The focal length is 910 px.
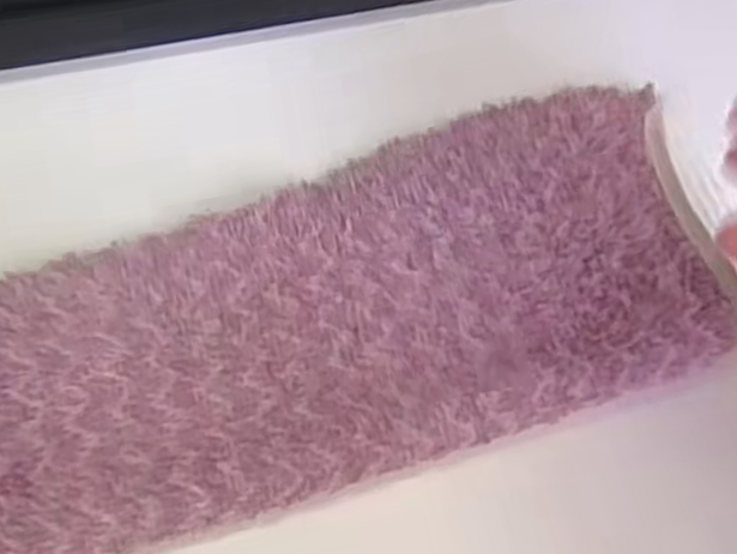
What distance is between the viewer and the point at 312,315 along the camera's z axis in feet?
0.95

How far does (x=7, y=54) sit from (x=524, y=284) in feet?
0.64

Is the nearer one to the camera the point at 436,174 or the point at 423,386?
the point at 423,386

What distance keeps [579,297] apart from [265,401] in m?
0.10

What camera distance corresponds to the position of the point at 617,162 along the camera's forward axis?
328 mm

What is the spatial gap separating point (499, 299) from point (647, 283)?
0.155ft

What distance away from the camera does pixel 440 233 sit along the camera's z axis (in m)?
0.30

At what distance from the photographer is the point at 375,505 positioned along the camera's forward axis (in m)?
0.33

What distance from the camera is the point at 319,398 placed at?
10.97 inches

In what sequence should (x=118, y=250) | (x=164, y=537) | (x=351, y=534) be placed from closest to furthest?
1. (x=164, y=537)
2. (x=118, y=250)
3. (x=351, y=534)

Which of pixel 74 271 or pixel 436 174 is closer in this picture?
pixel 74 271

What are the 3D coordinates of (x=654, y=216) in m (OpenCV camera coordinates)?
(0.092, -0.021, 0.318)

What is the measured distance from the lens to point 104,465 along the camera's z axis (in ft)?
0.86

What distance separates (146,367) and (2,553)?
0.215ft

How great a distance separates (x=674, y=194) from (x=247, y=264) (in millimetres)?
146

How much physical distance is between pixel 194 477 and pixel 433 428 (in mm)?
71

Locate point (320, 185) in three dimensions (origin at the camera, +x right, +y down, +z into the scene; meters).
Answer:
(-0.017, -0.031, 0.309)

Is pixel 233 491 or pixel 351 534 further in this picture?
pixel 351 534

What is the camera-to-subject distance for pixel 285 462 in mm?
267

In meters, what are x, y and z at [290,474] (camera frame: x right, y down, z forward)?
(-0.023, 0.056, 0.267)

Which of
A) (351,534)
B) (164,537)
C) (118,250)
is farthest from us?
(351,534)

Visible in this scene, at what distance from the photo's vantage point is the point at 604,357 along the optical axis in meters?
0.29

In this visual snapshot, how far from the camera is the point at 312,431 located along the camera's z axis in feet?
0.90
